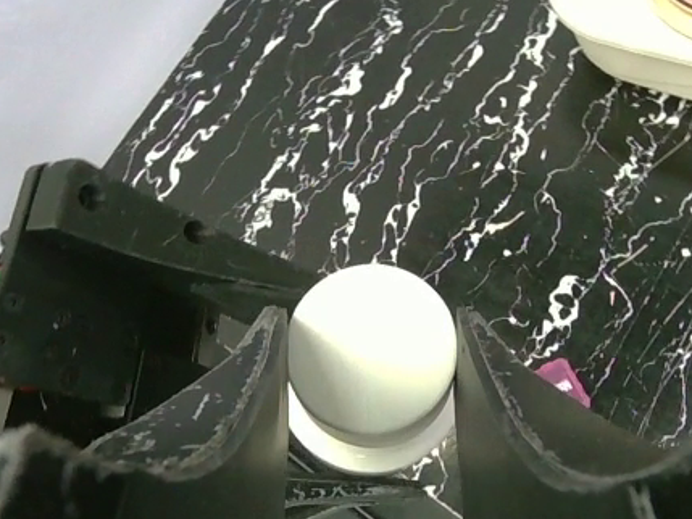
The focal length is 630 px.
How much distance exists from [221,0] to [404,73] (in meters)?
0.290

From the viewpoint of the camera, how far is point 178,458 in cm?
8.0

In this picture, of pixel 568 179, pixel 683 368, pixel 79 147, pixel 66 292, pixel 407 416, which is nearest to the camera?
pixel 407 416

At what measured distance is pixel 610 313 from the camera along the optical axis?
0.470 meters

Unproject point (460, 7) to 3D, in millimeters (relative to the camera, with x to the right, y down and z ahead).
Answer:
(117, -258, 629)

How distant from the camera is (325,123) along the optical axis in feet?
2.107

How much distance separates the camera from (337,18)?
689 mm

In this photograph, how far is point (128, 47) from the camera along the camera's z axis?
2.462 feet

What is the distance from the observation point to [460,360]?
0.439ft

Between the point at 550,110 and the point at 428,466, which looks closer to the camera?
the point at 428,466

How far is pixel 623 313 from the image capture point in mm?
466

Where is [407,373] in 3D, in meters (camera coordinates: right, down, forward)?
(0.013, 0.024, 0.136)

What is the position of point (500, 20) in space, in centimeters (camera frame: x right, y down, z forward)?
(15.2, -23.5, 60.3)

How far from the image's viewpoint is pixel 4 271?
0.168m

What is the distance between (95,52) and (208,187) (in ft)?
0.724

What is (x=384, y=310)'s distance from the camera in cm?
14.0

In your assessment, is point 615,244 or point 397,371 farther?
point 615,244

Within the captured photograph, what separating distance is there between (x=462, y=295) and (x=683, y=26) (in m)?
0.301

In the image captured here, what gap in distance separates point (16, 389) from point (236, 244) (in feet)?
0.234

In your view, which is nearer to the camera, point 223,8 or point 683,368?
point 683,368

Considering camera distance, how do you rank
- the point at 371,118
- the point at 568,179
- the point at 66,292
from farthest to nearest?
the point at 371,118 > the point at 568,179 > the point at 66,292

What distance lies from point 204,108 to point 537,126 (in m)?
0.375

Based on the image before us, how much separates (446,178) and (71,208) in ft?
1.417
